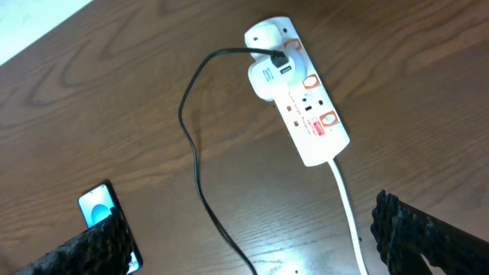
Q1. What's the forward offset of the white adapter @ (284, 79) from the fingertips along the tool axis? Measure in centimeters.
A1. 22.7 centimeters

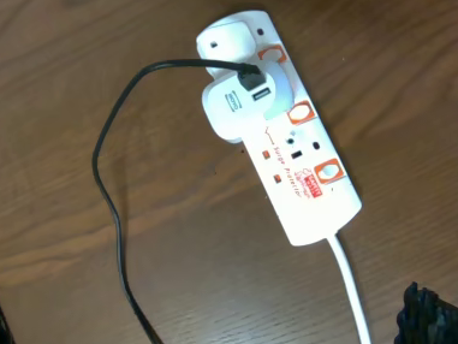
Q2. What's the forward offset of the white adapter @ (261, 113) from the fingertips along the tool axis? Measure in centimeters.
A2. 22.5 centimeters

